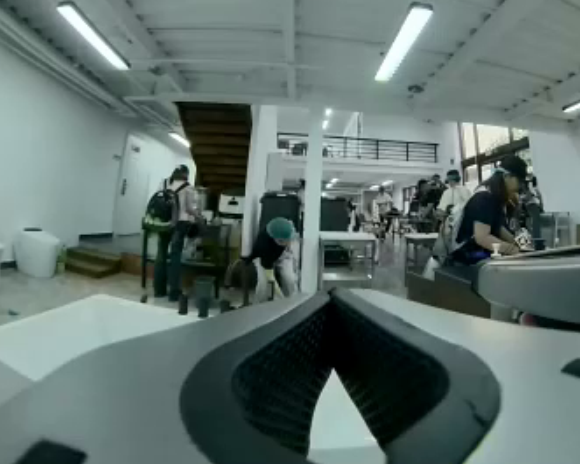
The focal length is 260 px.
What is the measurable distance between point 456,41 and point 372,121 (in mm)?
3218

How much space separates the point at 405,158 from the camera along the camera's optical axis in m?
5.045

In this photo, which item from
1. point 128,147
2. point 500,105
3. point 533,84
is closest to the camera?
point 533,84

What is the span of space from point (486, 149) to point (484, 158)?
0.734 feet

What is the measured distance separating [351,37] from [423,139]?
3643 mm

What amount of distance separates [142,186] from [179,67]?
10.538 ft

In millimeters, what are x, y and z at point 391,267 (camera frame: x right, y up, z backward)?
(1642, -630, -4257)

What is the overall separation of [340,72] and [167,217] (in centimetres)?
277.8

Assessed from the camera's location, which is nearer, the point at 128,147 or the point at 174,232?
the point at 174,232

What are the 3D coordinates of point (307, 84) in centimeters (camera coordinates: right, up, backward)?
(20.4, 210.5, -341.4)

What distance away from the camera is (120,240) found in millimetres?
4780

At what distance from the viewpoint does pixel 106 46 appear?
2084 millimetres

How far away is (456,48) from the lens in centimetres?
204.9

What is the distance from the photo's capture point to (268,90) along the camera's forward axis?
348.1 cm

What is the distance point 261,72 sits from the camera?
315.2cm

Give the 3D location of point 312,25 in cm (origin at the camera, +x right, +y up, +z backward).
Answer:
(16.0, 200.3, -206.9)

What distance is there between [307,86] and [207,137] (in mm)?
2203

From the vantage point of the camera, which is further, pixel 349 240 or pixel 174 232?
pixel 349 240

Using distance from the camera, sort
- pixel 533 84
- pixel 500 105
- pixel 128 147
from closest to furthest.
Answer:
pixel 533 84 → pixel 500 105 → pixel 128 147

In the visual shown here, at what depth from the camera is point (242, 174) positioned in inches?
211.96

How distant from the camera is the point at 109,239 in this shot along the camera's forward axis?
15.525 ft

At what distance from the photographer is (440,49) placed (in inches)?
84.24

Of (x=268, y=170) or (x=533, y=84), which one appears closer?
(x=533, y=84)
